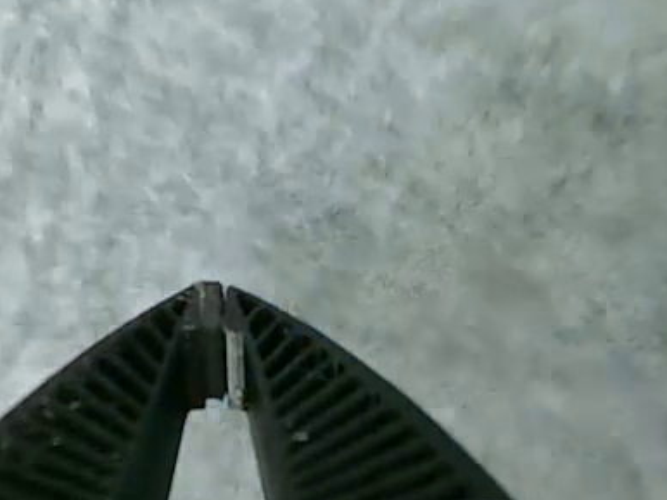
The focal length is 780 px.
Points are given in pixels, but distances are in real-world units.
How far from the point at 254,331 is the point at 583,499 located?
3.13 inches

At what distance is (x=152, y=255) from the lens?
0.141 meters

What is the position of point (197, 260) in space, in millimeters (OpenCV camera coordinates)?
(-25, 2, 142)

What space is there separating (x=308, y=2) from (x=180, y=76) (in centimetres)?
2.6

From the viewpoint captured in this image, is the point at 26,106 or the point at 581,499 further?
the point at 581,499

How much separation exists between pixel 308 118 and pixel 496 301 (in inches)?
1.91

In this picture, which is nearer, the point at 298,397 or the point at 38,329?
the point at 298,397

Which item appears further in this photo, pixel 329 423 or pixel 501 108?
pixel 501 108

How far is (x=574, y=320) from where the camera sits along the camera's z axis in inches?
5.98

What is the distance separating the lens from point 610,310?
15.2 cm

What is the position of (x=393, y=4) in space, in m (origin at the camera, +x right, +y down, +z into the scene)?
(0.010, -0.043, 0.135)

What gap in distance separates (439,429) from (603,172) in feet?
0.231

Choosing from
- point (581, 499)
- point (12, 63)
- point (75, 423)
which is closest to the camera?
point (75, 423)

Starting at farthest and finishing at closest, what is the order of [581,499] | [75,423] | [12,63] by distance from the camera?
1. [581,499]
2. [12,63]
3. [75,423]

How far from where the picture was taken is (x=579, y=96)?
0.467 ft

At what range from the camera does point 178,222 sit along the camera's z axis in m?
0.140

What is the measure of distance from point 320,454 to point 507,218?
2.72 inches

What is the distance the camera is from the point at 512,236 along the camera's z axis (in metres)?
0.147

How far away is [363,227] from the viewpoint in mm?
144

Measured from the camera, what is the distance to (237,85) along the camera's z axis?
13.6 centimetres

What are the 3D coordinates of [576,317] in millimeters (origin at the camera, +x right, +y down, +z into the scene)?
(44, 12, 152)

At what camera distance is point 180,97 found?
13.5cm

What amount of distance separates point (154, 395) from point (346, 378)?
0.082ft
